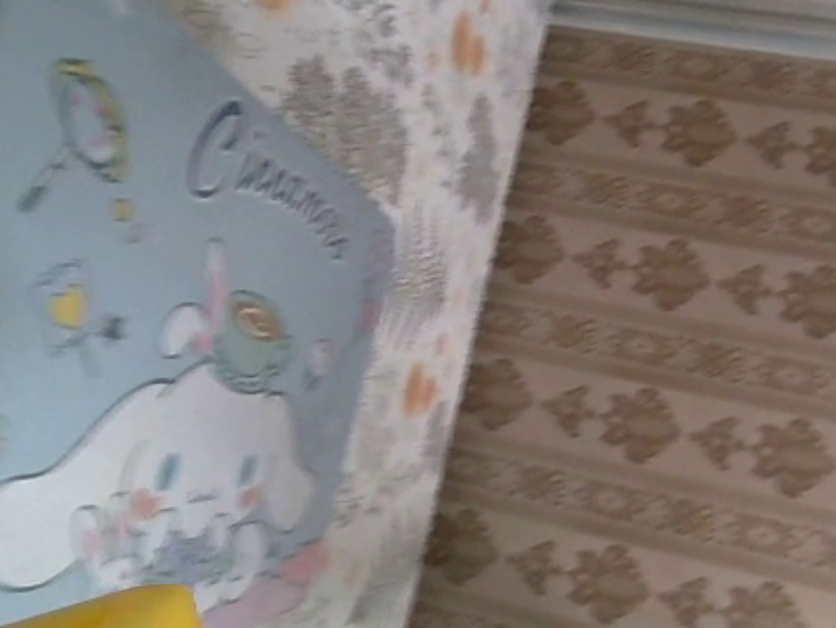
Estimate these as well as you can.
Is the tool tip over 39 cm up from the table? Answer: no
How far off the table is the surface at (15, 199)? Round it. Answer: Its height is 7 cm.
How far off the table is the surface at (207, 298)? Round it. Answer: Its height is 8 cm.
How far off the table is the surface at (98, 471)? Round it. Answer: Its height is 7 cm.
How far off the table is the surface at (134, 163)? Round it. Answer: It's 8 cm up.
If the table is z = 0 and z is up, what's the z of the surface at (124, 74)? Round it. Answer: It's 8 cm up.
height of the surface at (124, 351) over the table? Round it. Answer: It's 7 cm up.
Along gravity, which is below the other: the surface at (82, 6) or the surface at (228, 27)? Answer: The surface at (228, 27) is lower.
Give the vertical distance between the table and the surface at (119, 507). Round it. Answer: Its height is 7 cm.
